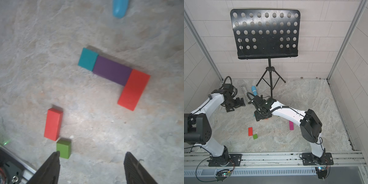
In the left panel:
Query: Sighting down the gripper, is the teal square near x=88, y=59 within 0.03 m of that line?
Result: No.
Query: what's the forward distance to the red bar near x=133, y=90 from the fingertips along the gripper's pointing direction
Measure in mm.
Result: Approx. 94 mm.
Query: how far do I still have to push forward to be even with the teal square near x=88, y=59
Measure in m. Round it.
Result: Approx. 0.13 m.
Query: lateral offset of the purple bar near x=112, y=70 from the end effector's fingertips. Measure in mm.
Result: Right 34 mm.
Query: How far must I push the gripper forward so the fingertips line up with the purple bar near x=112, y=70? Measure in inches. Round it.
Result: Approx. 4 in.
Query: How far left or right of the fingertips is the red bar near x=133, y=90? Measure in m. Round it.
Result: Right 0.07 m.
